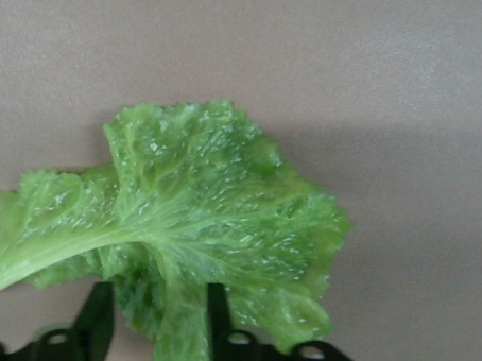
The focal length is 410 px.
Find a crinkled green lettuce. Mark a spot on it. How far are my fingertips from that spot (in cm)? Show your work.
Where the fingertips would meet: at (158, 321), depth ~ 16.4 cm
Crinkled green lettuce: at (198, 203), depth ~ 17.0 cm
Ahead = object depth - fingertip depth = 17.0 - 16.4 = 0.6 cm
Right of the fingertips ~ 1.6 cm
Down from the fingertips ~ -4.7 cm
Distance = sqrt(ahead**2 + right**2 + down**2) = sqrt(0.6**2 + 1.6**2 + (-4.7)**2) = 5.0 cm
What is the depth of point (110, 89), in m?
0.18
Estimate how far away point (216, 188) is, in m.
0.17
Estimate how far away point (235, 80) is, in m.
0.18
